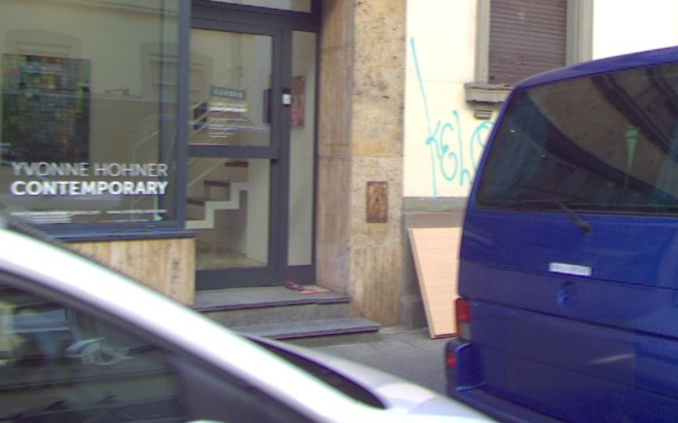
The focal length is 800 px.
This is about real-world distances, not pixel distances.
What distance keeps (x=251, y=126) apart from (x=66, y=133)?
3174mm

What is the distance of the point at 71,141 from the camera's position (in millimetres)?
10239

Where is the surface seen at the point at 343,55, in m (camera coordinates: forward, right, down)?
(6.33, 0.03, -1.20)

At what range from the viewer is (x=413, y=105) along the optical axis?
655 centimetres

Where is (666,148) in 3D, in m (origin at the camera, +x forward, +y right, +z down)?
(2.79, 1.15, -0.21)

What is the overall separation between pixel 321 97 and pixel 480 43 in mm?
1459

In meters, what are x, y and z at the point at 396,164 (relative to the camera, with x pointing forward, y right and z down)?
(6.45, 0.46, -0.37)

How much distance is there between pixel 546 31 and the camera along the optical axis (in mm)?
7394

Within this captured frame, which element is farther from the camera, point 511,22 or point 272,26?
point 511,22

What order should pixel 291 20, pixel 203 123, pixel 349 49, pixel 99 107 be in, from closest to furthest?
pixel 349 49
pixel 291 20
pixel 203 123
pixel 99 107

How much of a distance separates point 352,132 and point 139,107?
17.2ft

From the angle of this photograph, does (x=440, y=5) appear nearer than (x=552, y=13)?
Yes

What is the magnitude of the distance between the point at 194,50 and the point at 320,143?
418cm

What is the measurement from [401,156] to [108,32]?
555 centimetres

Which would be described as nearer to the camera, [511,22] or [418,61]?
[418,61]

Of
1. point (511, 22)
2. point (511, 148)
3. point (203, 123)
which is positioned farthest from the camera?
point (203, 123)

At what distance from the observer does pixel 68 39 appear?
10198 millimetres

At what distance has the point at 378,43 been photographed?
20.8 feet

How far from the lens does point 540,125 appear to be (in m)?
3.39

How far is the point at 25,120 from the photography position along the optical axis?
9982mm

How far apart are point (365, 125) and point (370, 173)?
36 centimetres

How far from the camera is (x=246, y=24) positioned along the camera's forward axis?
6.42 meters

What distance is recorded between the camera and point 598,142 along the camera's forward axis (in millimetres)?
3143
